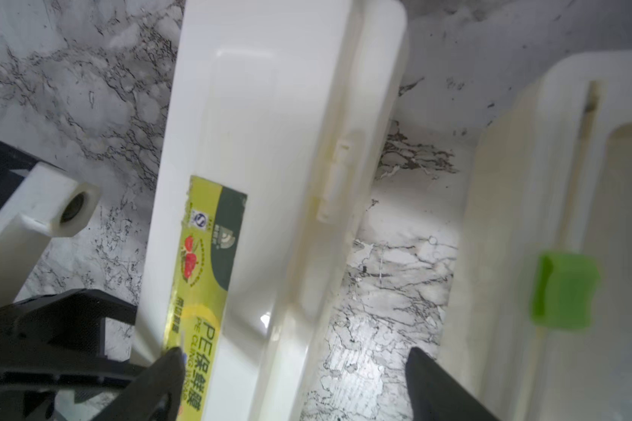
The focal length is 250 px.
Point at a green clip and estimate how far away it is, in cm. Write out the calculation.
Location: (565, 290)
Edge pixels: (558, 328), (572, 253)
Apparent span = √((572 − 558)² + (328 − 253)²) = 76 px
Real span ≈ 2.2 cm
Distance = focal length × real span ÷ apparent span = 250 × 2.2 ÷ 76 = 7.2 cm
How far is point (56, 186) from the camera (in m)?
0.124
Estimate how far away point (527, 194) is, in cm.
8.4
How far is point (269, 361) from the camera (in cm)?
11.0
